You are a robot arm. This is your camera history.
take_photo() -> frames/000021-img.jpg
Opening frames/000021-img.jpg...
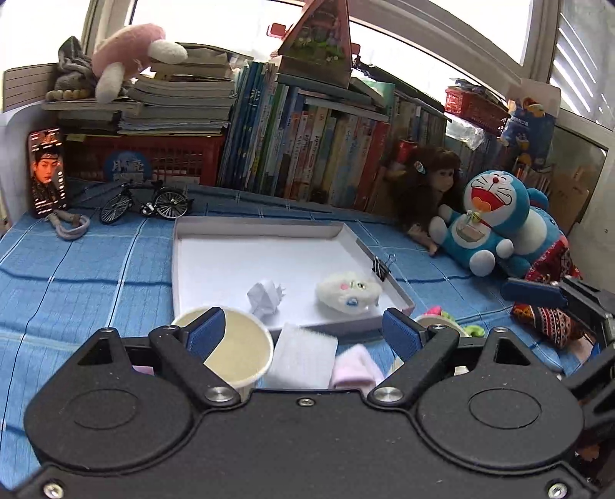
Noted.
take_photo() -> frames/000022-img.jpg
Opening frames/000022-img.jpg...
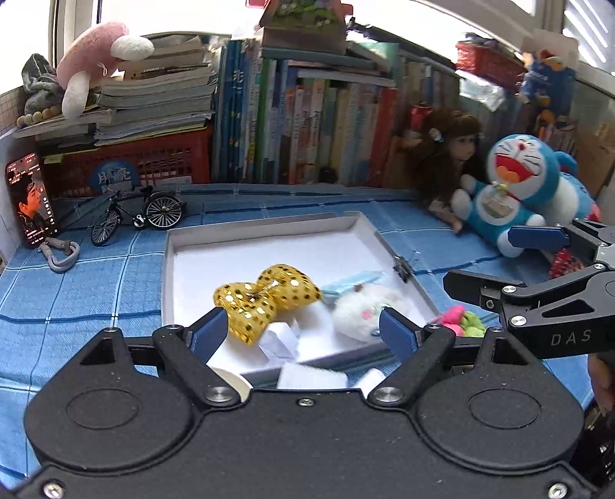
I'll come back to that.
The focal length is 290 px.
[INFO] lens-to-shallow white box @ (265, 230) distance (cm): 42.1
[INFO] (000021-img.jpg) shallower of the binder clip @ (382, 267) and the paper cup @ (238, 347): paper cup
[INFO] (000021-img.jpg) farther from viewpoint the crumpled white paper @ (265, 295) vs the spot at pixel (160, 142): spot at pixel (160, 142)
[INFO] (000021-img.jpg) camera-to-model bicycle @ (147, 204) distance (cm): 45.2
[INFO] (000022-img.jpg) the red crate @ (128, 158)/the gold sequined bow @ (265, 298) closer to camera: gold sequined bow
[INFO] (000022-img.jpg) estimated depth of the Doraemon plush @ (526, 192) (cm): 40.7
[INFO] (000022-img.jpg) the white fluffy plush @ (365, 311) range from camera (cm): 29.0
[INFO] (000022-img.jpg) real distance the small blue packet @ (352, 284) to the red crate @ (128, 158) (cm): 42.1
